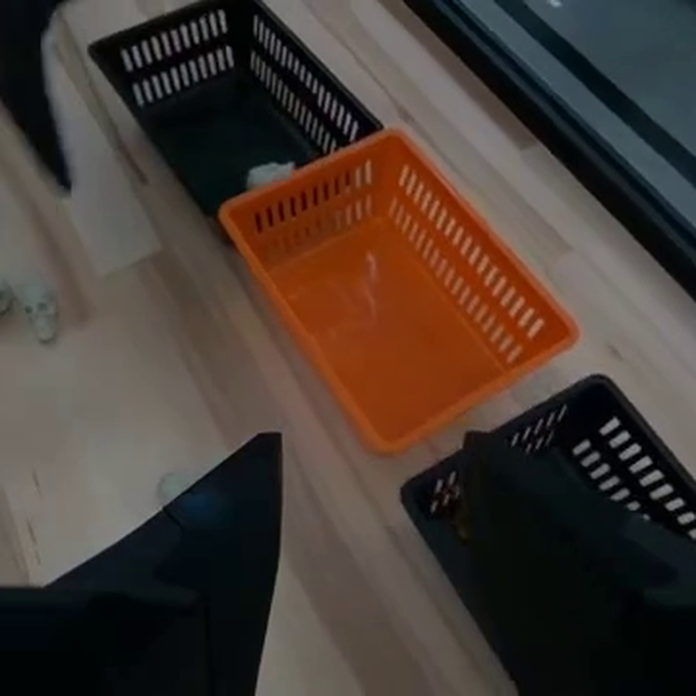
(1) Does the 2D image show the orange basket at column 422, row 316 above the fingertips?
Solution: Yes.
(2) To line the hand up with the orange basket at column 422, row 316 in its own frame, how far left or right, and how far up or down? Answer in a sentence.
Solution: To center the orange basket at column 422, row 316 on the tool axis, the gripper moves 2.1 inches to the right and 2.0 inches down.
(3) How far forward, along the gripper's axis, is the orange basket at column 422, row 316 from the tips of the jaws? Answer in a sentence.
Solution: Measured along the approach axis, the fingertips are short of the orange basket by 9.6 inches.
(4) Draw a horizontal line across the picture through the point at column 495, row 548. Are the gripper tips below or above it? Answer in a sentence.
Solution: The gripper tips appear above the point at column 495, row 548 in the picture.
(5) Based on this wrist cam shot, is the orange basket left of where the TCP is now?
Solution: no
